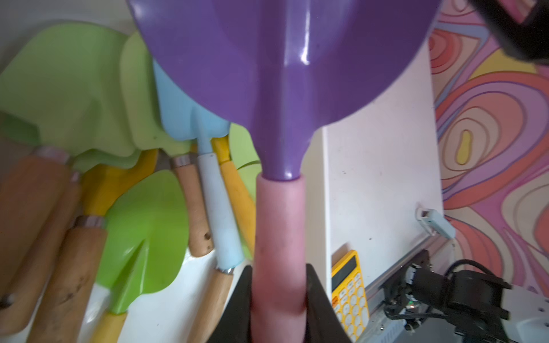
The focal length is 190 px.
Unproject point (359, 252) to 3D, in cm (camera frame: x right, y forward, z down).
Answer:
(14.6, 33.3, 13.6)

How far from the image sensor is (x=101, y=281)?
0.486 ft

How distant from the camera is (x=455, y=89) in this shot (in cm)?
52.8

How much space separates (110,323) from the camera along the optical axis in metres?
0.145

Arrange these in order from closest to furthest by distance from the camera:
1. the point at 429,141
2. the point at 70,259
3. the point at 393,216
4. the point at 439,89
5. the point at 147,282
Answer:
the point at 70,259 → the point at 147,282 → the point at 393,216 → the point at 429,141 → the point at 439,89

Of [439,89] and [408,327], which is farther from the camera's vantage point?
[439,89]

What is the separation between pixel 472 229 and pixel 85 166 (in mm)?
812

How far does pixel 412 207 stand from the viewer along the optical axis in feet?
1.460

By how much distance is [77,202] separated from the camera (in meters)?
0.125

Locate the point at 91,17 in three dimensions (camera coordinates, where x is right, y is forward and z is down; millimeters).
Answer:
(-148, 153, -113)

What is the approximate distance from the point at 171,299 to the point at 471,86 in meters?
0.762

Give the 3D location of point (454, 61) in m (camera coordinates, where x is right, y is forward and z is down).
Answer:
(0.490, 0.523, -0.276)

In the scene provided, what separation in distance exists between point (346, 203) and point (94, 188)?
1.023ft

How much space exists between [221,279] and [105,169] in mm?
130

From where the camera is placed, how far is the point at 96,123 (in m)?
0.132

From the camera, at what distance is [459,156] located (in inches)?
21.27

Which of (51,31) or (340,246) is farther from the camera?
(340,246)

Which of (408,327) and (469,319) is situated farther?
(408,327)

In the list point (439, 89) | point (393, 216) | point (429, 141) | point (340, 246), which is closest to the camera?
point (340, 246)

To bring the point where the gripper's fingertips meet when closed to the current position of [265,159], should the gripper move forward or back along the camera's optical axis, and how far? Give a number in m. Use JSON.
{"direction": "back", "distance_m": 0.029}

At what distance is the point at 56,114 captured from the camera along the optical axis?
121mm

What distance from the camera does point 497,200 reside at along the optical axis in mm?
489

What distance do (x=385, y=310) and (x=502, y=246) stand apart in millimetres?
406

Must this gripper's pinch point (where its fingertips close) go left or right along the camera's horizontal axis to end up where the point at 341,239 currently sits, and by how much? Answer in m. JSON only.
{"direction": "right", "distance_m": 0.107}

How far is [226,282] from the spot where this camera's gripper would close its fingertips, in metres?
0.111

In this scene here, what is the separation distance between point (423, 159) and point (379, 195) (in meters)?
0.216

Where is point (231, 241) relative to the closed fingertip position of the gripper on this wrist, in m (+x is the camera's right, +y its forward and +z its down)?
(-0.040, 0.081, 0.013)
